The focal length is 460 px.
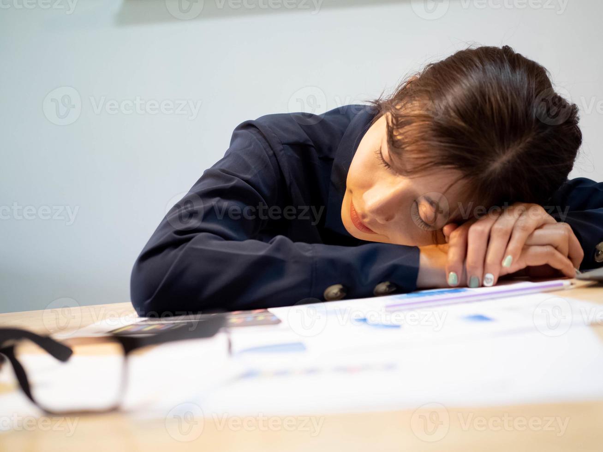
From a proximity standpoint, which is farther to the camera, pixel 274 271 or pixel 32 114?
pixel 32 114

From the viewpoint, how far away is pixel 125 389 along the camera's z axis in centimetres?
26

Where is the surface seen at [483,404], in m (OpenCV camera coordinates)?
(0.09, 0.09, 0.23)

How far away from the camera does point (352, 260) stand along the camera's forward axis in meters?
0.45

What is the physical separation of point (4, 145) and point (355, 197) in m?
1.14

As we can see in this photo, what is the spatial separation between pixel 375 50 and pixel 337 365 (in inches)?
44.0

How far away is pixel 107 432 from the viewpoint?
0.22 metres

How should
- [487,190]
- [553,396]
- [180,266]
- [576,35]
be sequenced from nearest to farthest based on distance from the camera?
1. [553,396]
2. [180,266]
3. [487,190]
4. [576,35]

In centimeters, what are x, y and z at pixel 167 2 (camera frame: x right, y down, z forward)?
(-35, -58, 121)

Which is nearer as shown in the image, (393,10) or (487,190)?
(487,190)

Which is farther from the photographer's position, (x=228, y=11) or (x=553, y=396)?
(x=228, y=11)

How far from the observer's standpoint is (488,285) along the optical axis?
477 millimetres

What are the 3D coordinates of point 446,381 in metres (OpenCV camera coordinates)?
(0.08, 0.09, 0.26)

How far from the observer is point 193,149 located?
1.27 m

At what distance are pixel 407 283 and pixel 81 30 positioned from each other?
1.19 m

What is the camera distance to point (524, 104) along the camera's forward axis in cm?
52

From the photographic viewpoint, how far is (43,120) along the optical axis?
4.20 feet

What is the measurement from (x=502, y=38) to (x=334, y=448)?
4.21 feet

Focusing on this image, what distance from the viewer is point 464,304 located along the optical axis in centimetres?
41

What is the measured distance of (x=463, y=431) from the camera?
219 mm

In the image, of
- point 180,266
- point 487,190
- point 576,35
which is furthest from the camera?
point 576,35

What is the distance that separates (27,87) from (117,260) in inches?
21.2

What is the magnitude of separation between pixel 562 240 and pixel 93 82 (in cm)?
121
